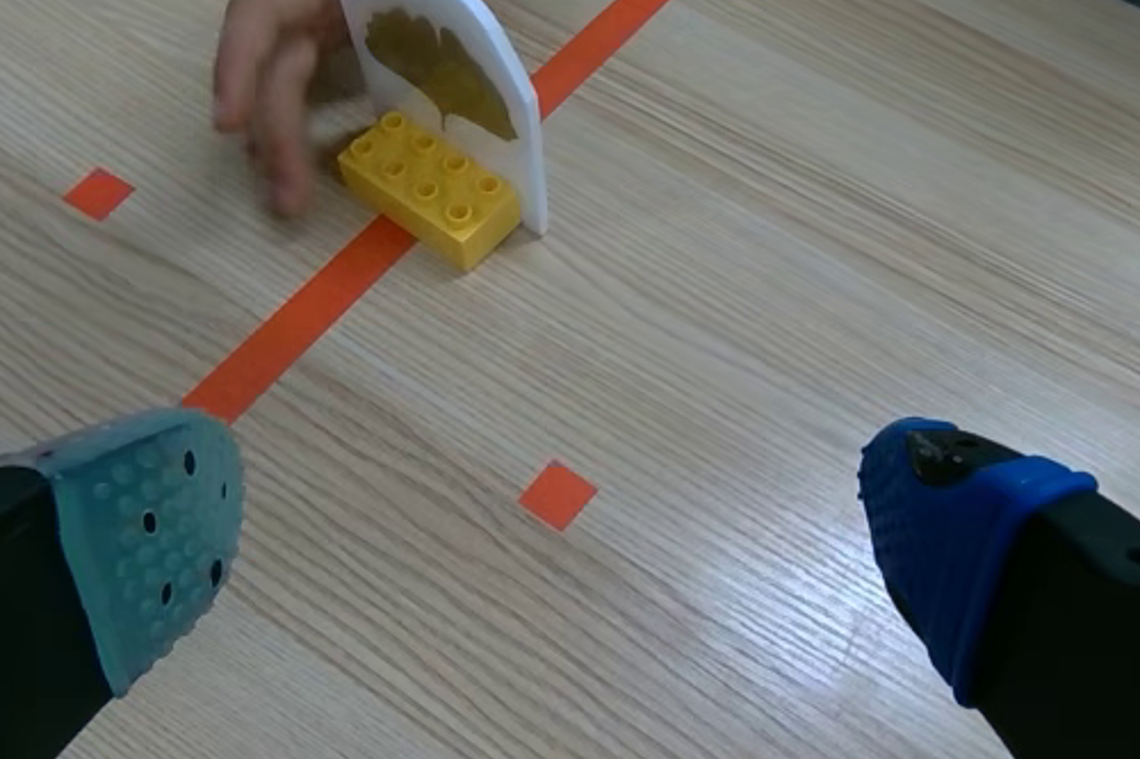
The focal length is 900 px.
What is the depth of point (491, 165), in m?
0.33
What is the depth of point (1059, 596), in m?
0.09
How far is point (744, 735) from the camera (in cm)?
27.4
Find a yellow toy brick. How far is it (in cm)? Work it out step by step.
Pixel: (461, 208)
Endpoints: (358, 138), (502, 239)
Span in pixels = sqrt((502 - 358)^2 + (239 - 138)^2) = 176 px
Actual span ≈ 6.8 cm
Distance from the camera = focal length * actual span / span in pixels = 900 * 6.8 / 176 = 34.8 cm
